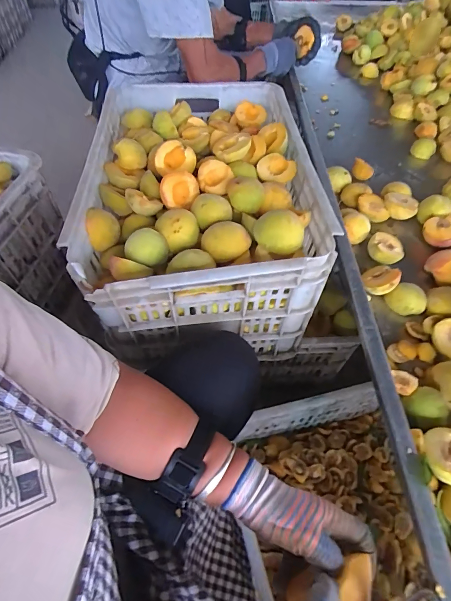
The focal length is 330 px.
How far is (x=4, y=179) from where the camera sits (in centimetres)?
52.9

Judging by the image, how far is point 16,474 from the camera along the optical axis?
0.20 m

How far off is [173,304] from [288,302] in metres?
0.17

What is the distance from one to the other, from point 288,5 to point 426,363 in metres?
1.48

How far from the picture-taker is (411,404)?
45.1 centimetres

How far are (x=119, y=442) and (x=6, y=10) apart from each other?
2.61 metres

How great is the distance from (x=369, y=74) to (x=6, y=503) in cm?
143.1

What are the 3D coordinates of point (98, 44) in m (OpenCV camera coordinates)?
(-0.306, -0.619, 0.809)

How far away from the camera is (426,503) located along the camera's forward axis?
34.6 centimetres

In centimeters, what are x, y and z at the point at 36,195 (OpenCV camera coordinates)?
(-30.4, -16.9, 53.8)

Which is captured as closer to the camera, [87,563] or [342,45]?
[87,563]

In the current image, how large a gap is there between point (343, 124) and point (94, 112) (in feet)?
2.31

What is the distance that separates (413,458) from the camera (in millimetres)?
374

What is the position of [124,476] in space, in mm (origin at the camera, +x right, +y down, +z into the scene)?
(-113, 197, 374)

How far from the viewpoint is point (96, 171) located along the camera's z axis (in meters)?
0.52

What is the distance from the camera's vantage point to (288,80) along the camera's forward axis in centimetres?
93.1

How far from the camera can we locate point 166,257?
45.7cm

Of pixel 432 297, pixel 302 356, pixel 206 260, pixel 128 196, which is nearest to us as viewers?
pixel 206 260

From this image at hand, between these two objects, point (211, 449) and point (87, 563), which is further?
point (211, 449)

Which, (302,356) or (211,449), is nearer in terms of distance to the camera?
(211,449)

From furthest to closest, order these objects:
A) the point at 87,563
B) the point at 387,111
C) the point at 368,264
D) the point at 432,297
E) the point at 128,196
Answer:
the point at 387,111 → the point at 368,264 → the point at 432,297 → the point at 128,196 → the point at 87,563

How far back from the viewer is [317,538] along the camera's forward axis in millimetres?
303

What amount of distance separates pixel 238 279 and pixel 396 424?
254 mm
